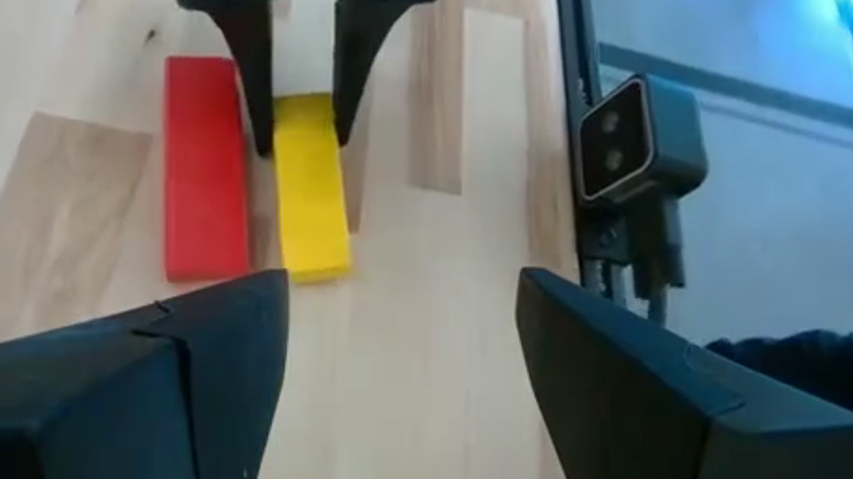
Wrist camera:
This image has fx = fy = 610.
Query: how far the yellow block near (315,239) from gripper fingers
(in millimetres) Number only.
Result: 122
